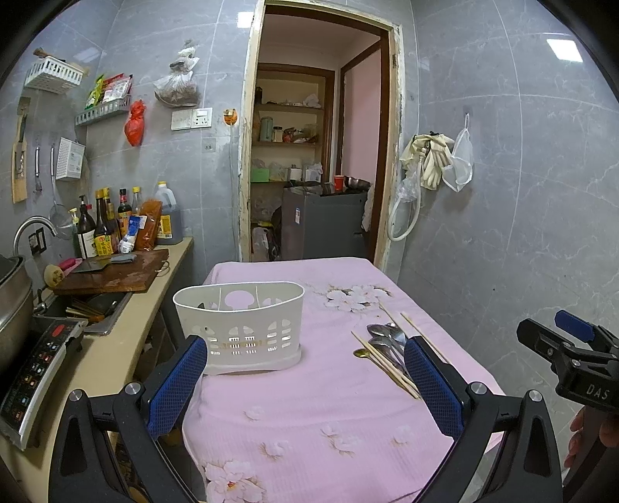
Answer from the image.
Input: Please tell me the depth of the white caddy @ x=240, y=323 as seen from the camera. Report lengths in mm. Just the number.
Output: 299
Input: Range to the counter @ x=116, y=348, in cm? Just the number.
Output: 32
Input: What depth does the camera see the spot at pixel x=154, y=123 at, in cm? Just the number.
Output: 68
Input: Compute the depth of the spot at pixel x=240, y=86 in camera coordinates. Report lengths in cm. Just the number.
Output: 73
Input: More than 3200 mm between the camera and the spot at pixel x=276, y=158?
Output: No
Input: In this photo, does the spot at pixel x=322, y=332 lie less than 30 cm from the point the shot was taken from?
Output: No
